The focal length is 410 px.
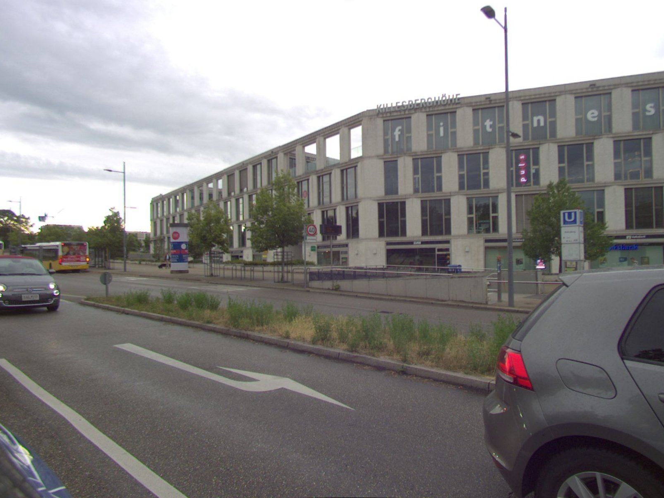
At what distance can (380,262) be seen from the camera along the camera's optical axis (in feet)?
131

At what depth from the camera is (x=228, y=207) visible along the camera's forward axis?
66905mm

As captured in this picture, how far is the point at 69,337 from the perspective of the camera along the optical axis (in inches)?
313

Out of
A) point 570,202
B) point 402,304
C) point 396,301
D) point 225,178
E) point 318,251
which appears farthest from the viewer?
point 225,178

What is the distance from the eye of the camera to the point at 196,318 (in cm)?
934

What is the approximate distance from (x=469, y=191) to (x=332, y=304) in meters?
26.3

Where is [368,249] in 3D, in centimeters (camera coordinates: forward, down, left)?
(4036, 2, -359)

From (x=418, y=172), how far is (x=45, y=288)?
107ft

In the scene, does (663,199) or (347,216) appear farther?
(347,216)

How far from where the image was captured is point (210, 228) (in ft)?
99.4

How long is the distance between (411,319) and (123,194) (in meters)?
37.0

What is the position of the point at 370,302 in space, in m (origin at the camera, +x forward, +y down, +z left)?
(16.33, 2.05, -1.56)

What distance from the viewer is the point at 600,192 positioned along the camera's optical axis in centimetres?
3463

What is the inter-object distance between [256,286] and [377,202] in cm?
2015

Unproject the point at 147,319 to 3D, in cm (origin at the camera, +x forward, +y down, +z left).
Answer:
(1029, 166, 445)

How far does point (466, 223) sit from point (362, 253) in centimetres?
1022

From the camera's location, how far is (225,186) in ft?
217

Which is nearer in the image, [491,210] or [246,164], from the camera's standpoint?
[491,210]

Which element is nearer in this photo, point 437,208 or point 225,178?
point 437,208

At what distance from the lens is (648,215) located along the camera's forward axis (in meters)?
32.5

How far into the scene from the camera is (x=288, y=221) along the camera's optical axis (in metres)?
25.0

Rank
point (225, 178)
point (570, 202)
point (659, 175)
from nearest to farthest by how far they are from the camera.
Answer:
point (570, 202) < point (659, 175) < point (225, 178)

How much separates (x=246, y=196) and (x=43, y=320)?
51.5 meters
